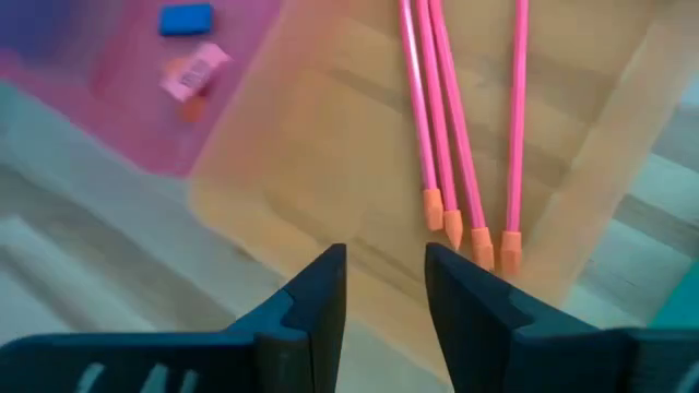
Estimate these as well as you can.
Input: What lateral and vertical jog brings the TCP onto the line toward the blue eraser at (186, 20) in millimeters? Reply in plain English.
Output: Lining the jaws up with the blue eraser at (186, 20) requires a translation of 144 mm to the left and 90 mm up.
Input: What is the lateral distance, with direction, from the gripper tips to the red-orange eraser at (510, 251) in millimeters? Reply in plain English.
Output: The left-right offset of the red-orange eraser at (510, 251) with respect to the end effector is 81 mm to the right.
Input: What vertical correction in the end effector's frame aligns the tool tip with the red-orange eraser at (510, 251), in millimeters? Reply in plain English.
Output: For the arm to point straight at the red-orange eraser at (510, 251), its up/down shift in the gripper's own frame is 48 mm down.
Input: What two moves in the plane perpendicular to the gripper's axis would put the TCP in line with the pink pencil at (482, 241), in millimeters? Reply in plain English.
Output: Aligning the claw with the pink pencil at (482, 241) in the tool frame takes 65 mm to the right and 43 mm down.
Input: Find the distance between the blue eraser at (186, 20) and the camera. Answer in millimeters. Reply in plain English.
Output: From where the picture was taken, the blue eraser at (186, 20) is about 273 mm away.
